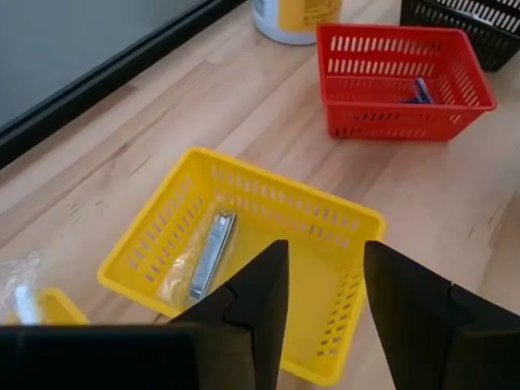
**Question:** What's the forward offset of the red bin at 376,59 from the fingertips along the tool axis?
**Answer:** 306 millimetres.

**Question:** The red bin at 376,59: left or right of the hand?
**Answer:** My answer: right.

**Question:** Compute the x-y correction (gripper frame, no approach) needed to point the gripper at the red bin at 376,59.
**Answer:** The gripper should go 74 millimetres right and 68 millimetres up.

